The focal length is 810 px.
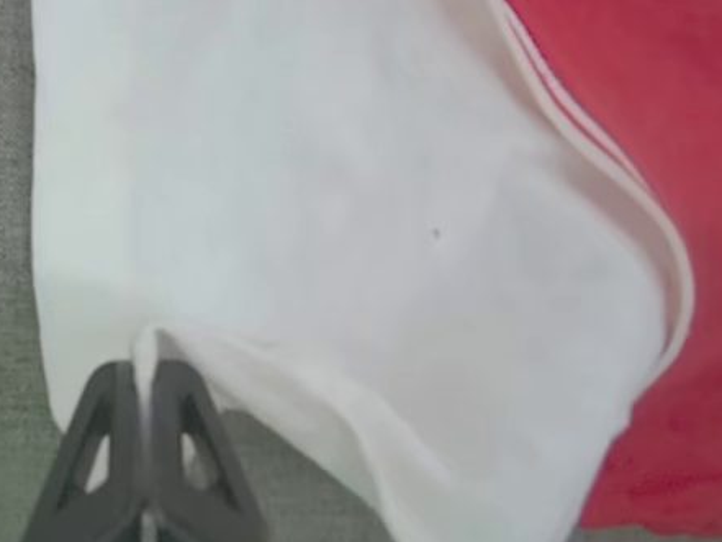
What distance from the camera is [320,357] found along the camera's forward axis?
0.13 m

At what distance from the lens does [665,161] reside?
0.17 meters

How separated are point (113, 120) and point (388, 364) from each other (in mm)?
59

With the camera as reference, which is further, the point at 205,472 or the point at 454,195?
the point at 454,195

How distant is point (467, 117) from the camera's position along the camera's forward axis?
14.7cm

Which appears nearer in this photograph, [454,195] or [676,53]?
[454,195]

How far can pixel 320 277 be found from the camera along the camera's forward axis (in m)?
0.13

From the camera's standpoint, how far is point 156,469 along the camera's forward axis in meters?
0.07

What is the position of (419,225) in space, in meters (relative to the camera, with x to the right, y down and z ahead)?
(0.009, -0.008, 0.141)

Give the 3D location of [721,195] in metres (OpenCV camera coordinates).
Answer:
(0.069, -0.015, 0.177)

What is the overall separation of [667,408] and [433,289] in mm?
60

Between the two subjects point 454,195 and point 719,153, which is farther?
point 719,153

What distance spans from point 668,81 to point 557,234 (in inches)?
2.13

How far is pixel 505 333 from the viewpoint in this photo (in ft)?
0.45

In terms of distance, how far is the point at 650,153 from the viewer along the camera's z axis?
0.555 ft

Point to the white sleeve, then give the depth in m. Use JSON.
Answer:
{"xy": [293, 177], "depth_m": 0.134}

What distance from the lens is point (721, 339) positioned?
0.566ft

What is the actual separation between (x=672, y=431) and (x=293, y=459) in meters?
0.07
